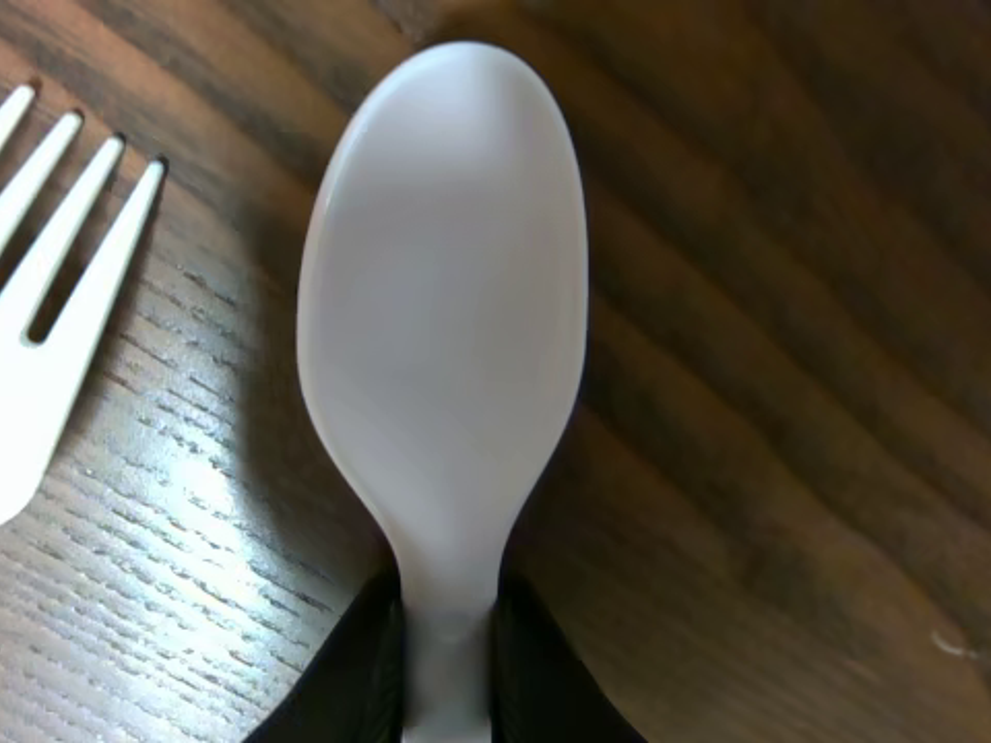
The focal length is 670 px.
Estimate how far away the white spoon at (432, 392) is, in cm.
8.1
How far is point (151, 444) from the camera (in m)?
0.090
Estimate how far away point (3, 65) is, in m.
0.075
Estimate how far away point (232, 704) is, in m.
0.103
